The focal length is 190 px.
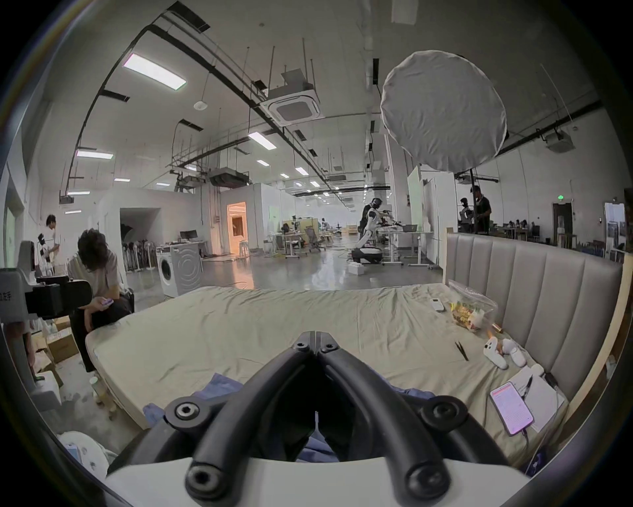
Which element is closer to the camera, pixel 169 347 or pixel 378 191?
pixel 169 347

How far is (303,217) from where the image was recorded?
7412 mm

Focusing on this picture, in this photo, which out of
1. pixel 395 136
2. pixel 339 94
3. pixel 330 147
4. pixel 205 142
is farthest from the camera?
pixel 330 147

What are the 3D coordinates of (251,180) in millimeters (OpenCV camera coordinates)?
(-2837, -3192, 7457)

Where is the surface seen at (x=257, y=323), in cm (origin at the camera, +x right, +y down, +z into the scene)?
(-27.7, 32.7, 81.2)

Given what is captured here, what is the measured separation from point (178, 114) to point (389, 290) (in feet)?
24.497

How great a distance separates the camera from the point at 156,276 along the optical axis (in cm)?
392.2

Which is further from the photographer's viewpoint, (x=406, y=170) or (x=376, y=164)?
(x=376, y=164)

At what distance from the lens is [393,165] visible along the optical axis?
5.313 meters

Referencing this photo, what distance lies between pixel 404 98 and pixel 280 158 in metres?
7.553

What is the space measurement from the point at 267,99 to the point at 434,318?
12.444 ft

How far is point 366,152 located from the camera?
21.992ft

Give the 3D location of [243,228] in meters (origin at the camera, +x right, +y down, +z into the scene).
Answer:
(-3.125, -1.063, 7.510)

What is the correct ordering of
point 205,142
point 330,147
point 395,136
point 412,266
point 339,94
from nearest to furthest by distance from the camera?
point 395,136 → point 412,266 → point 339,94 → point 205,142 → point 330,147

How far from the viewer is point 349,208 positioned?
23.682 feet

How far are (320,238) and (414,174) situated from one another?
13.639ft

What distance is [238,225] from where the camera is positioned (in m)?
7.470

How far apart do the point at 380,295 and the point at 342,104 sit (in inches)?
252.47

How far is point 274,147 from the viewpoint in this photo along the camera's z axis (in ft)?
15.538

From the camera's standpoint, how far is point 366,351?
1.864ft

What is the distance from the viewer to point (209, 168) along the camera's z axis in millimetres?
6586

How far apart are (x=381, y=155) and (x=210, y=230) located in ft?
24.702

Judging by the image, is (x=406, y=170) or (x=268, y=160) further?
(x=268, y=160)
